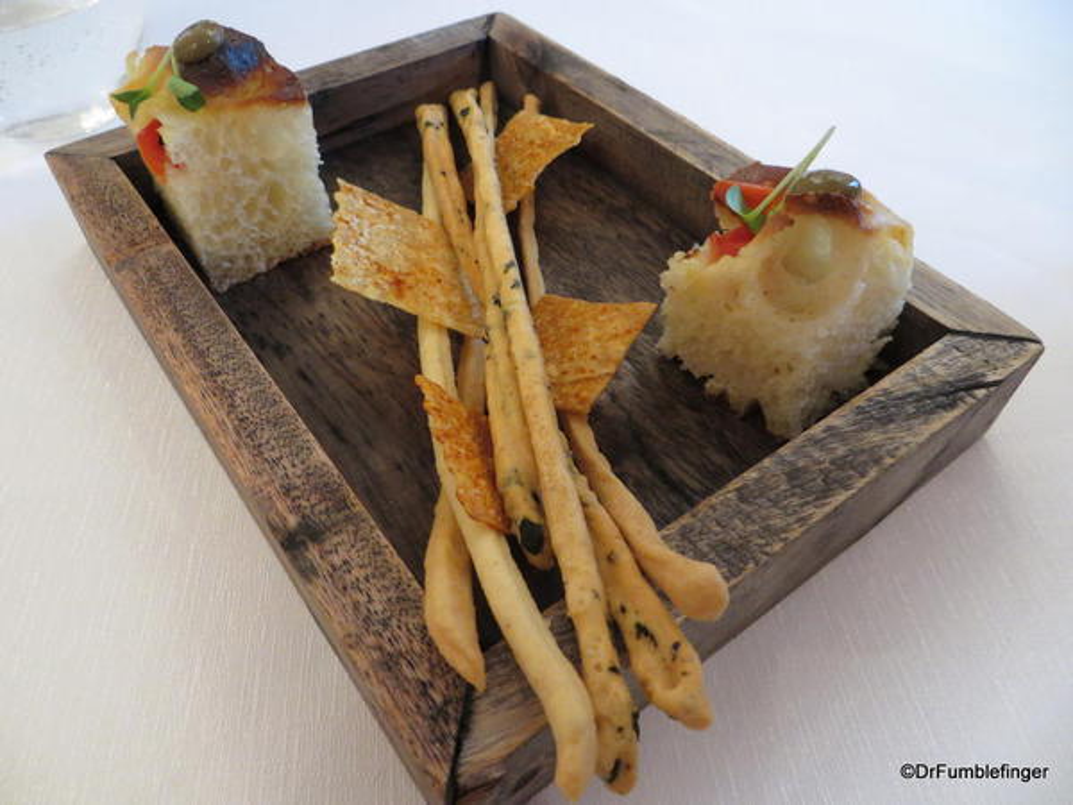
Check the length of the wooden tray side panel at (780, 528). Answer: About 14.5 cm.
which one is more distant the green microgreen sprout at (777, 194) or the wooden tray side panel at (780, 528) Answer: The green microgreen sprout.
The crust on bread at (215, 79) — real length? Answer: About 4.4 cm.
